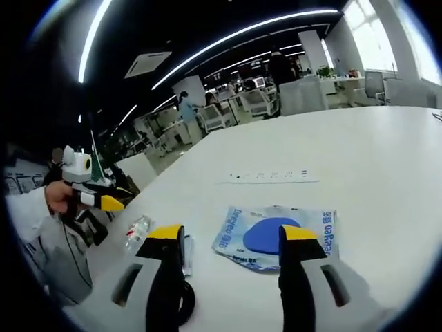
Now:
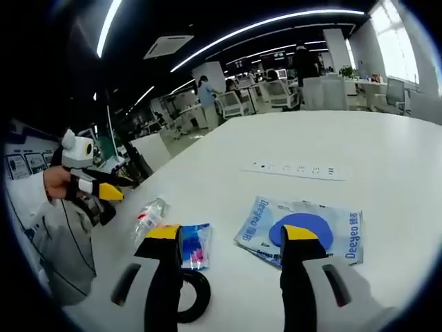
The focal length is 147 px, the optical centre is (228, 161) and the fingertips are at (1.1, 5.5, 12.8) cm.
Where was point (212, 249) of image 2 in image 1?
[193, 258]
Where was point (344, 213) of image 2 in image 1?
[316, 213]
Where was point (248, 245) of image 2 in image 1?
[224, 251]
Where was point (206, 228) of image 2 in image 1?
[187, 239]
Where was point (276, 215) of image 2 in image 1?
[249, 222]
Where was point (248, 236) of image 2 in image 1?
[225, 244]
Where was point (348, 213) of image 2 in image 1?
[321, 212]
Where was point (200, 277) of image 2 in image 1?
[185, 284]
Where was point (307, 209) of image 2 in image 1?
[279, 213]
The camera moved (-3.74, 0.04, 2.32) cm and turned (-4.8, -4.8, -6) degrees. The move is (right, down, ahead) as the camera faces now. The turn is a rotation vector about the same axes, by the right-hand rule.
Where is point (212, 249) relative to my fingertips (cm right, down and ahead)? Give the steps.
Same point in image 1: (193, 258)
Lens distortion: too large to triangulate
Estimated depth ≈ 23.9 cm
Right of the camera ≈ -3.2 cm
Down from the camera ≈ 16.6 cm
Offset = (right, down, depth) - fingertips = (-3.2, 16.6, 23.9) - (1.1, 5.5, 12.8) = (-4.3, 11.1, 11.1) cm
Between the fingers? no
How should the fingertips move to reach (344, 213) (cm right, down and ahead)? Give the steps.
Same point in image 1: (316, 213)
Lens distortion: too large to triangulate
Estimated depth ≈ 18.2 cm
Right of the camera ≈ 20.0 cm
Down from the camera ≈ 8.9 cm
Offset = (right, down, depth) - fingertips = (20.0, 8.9, 18.2) - (1.1, 5.5, 12.8) = (18.9, 3.4, 5.4) cm
Between the fingers? no
